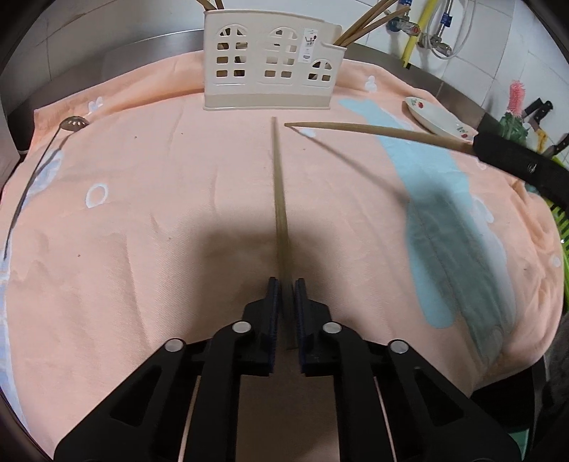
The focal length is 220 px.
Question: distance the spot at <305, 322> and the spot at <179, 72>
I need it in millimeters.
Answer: 369 millimeters.

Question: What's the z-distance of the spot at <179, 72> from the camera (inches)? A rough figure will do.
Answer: 10 inches.

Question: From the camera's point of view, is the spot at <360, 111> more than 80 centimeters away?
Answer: No.

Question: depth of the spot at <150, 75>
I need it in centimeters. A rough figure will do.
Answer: 23 centimeters.

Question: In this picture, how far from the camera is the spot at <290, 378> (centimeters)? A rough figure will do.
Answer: 10 centimeters.

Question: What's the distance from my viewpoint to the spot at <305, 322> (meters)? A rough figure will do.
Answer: 0.08 meters.

